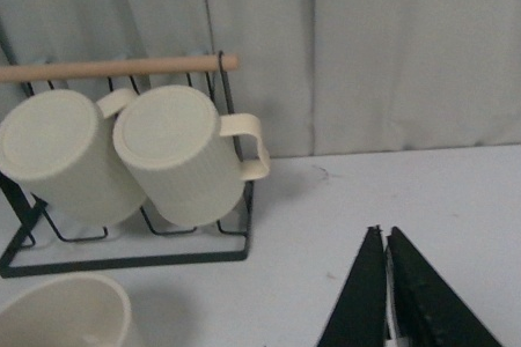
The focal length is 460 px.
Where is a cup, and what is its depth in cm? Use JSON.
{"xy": [52, 147], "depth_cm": 32.5}
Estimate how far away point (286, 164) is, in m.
0.557
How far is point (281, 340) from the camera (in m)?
0.366
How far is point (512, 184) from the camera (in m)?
0.520
